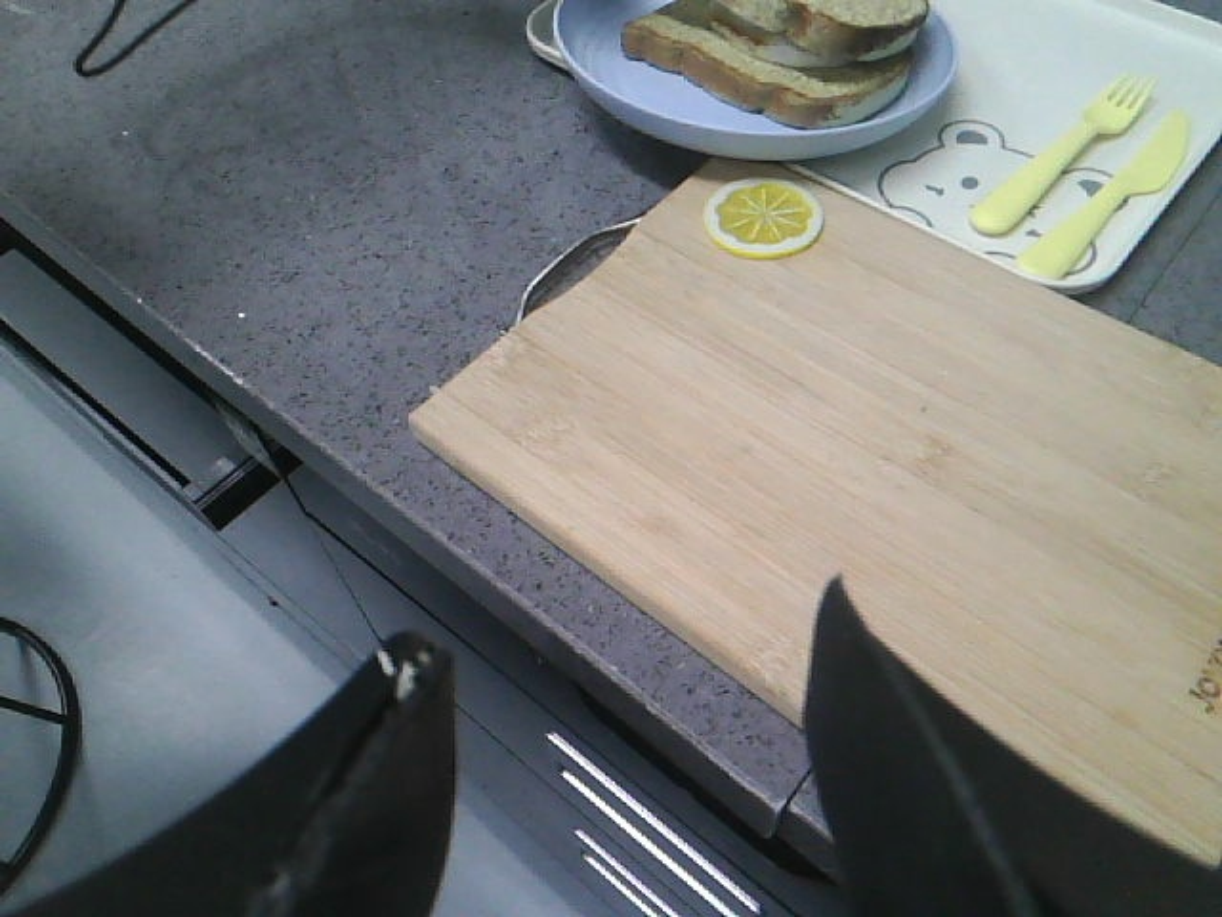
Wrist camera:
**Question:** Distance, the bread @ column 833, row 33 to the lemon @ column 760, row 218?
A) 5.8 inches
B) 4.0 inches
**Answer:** B)

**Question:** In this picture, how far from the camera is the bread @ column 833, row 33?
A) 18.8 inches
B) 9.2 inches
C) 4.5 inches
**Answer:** A)

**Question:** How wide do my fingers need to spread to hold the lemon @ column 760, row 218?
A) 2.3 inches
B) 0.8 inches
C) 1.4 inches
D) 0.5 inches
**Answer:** A)

